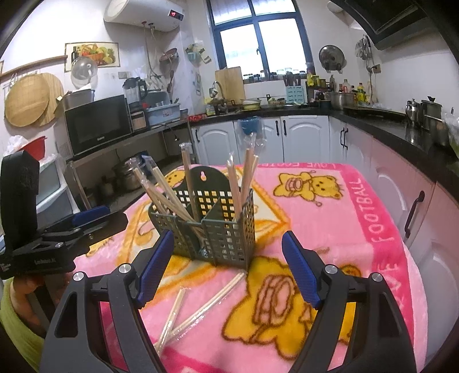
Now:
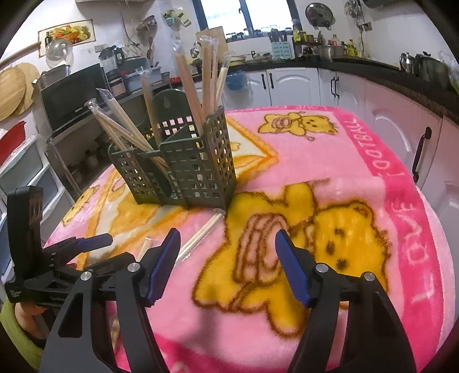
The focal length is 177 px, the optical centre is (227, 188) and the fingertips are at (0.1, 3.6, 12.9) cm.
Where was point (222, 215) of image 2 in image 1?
[245, 274]
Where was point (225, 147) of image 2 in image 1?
[251, 222]
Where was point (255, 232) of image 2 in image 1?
[269, 289]
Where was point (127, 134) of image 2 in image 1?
[169, 203]
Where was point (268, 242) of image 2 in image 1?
[279, 296]
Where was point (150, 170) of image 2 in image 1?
[187, 234]
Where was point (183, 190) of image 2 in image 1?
[215, 252]
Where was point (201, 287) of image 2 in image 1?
[228, 326]
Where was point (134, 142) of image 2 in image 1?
[176, 211]
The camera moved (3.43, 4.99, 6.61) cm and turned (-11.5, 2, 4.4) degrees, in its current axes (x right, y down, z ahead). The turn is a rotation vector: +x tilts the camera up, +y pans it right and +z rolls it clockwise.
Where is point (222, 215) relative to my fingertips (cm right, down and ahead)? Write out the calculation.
Same point in image 1: (245, 274)
Lens distortion: too large to triangulate
Estimated depth ≈ 23.0 cm
Right of the camera = (x − centre x) × depth ÷ focal length = (222 − 227) × 23.0 ÷ 177 = -0.6 cm
Down from the camera = (y − centre y) × depth ÷ focal length = (215 − 188) × 23.0 ÷ 177 = 3.5 cm
From the fingertips = (right, down, depth) − fingertips = (-0.6, 3.5, 23.0) − (0.1, 3.6, 12.9) = (-0.7, -0.1, 10.1) cm
Is that point where the fingertips would close? no
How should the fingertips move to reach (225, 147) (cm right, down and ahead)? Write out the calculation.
Same point in image 1: (251, 222)
Lens distortion: too large to triangulate
Estimated depth ≈ 22.8 cm
Right of the camera = (x − centre x) × depth ÷ focal length = (225 − 227) × 22.8 ÷ 177 = -0.3 cm
Down from the camera = (y − centre y) × depth ÷ focal length = (147 − 188) × 22.8 ÷ 177 = -5.3 cm
From the fingertips = (right, down, depth) − fingertips = (-0.3, -5.3, 22.8) − (0.1, 3.6, 12.9) = (-0.4, -8.9, 9.9) cm
Is that point where the fingertips would close? no
